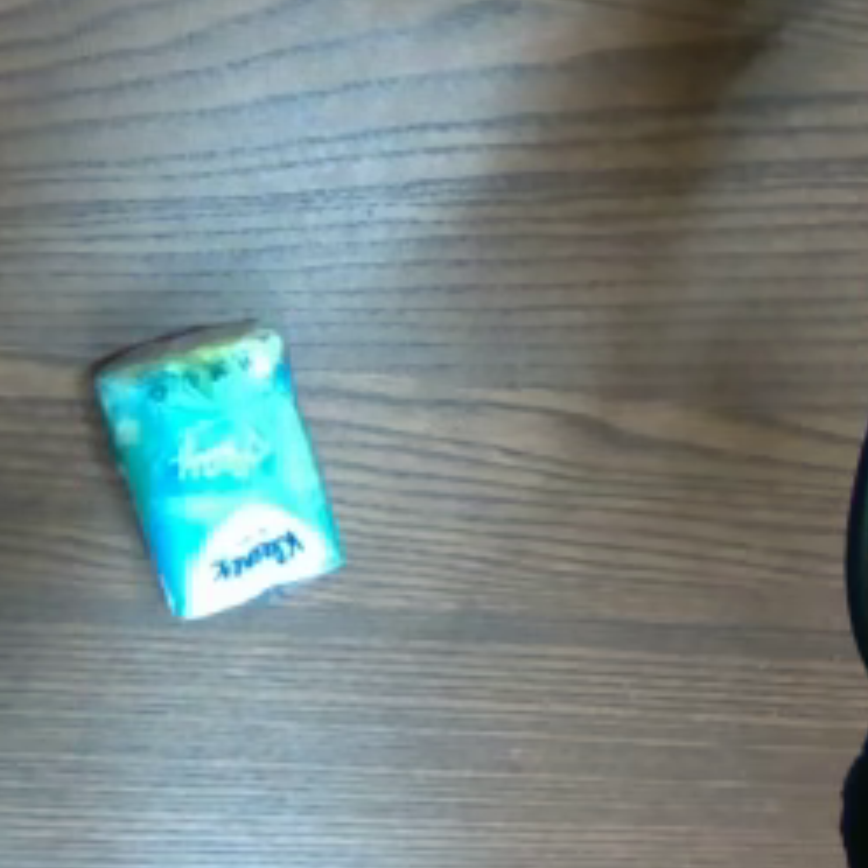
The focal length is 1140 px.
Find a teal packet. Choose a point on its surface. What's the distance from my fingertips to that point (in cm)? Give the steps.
Where the fingertips would meet: at (293, 757), depth ≈ 9.5 cm
Teal packet: at (201, 404), depth ≈ 31.0 cm
Forward = object depth - fingertip depth = 31.0 - 9.5 = 21.5 cm
Right of the fingertips ≈ -2.7 cm
Down from the fingertips ≈ -2.0 cm
Total distance = √(forward² + right² + down²) = √(21.5² + (-2.7)² + (-2.0)²) = 21.8 cm
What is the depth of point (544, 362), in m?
0.358
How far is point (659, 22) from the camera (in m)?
0.353
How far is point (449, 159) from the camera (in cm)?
34.6
